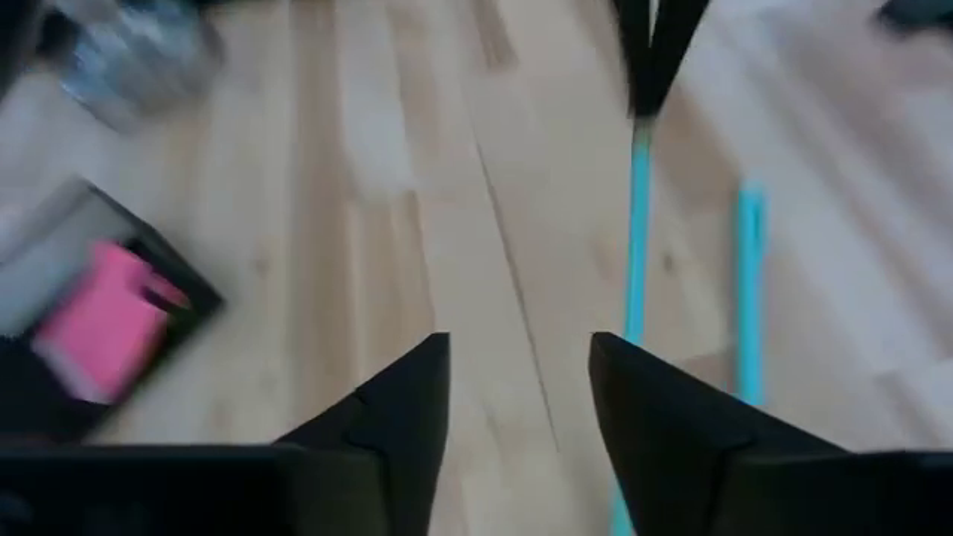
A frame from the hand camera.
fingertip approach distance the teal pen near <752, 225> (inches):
5.3
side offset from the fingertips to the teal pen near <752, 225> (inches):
right 4.9
